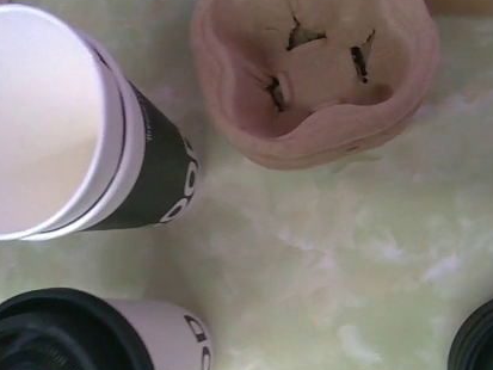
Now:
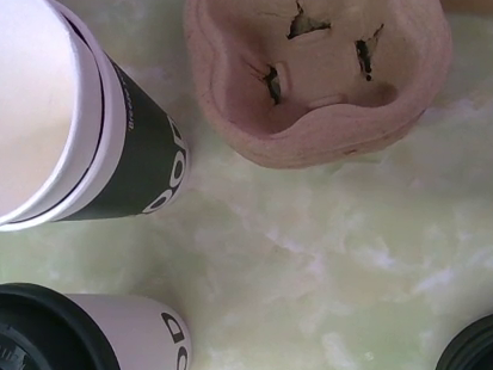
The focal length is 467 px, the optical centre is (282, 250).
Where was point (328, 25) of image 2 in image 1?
[324, 35]
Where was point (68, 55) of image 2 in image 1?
[92, 78]
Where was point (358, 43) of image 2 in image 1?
[353, 49]
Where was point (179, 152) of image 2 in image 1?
[192, 162]
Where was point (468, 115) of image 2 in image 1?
[461, 109]
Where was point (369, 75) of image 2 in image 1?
[365, 78]
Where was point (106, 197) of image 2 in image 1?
[128, 207]
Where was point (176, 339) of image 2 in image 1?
[199, 339]
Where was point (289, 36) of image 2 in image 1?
[288, 48]
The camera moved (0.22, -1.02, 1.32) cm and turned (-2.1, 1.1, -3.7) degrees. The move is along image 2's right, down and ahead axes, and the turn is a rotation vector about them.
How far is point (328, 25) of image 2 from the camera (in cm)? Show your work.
Same point in image 1: (324, 35)
Lens distortion: small
Corrected for the turn = (324, 35) rotated by (2.1, -1.1, 3.7) degrees = (330, 17)
Shift in y = 17 - 25 = -8 px, too small to triangulate
Depth by eye ~ 23.6 cm
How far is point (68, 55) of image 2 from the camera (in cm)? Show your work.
Same point in image 1: (92, 78)
Lens distortion: small
Corrected for the turn = (92, 78) rotated by (2.1, -1.1, 3.7) degrees = (91, 44)
Shift in x = 91 - 68 = 23 px
Pixels from centre = 91 - 282 = -191 px
Depth = (focal length * move right - pixels from centre * move ahead) / shift = (467 * 0.22 - (-191) * 1.32) / 23 = (102.74 - (-252.12)) / 23 = 354.86 / 23 = 15.4 cm
